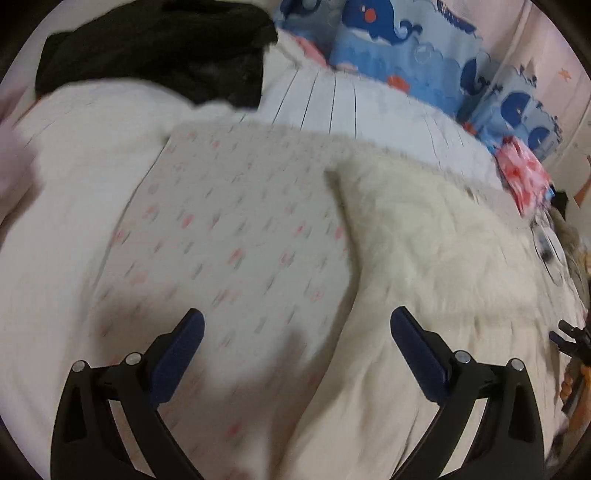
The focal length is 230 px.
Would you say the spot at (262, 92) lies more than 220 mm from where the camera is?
Yep
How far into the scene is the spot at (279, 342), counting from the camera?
16.5 cm from the camera.
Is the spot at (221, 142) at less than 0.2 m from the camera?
Nope
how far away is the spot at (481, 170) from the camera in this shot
I'd estimate 51.0 cm.
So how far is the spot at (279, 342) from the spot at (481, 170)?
Somewhere around 75.6 cm.
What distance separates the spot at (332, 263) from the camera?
The depth is 22.1 cm.
